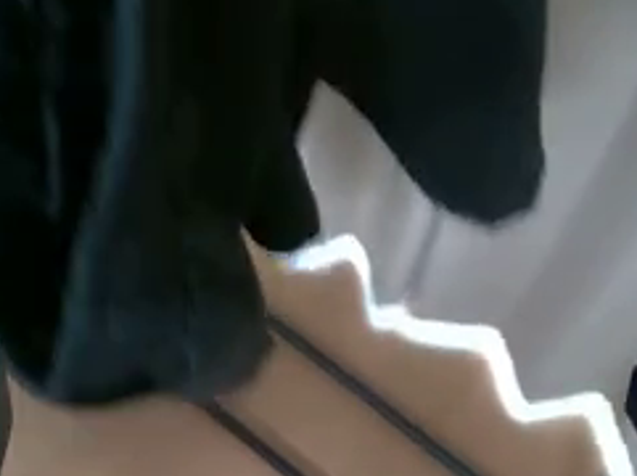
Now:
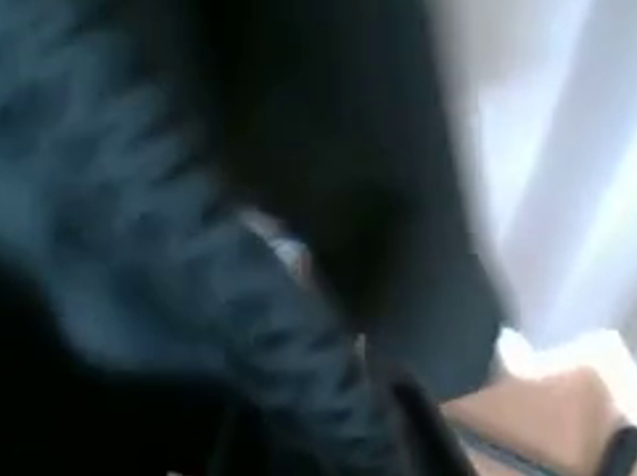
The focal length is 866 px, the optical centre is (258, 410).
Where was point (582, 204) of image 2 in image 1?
[601, 264]
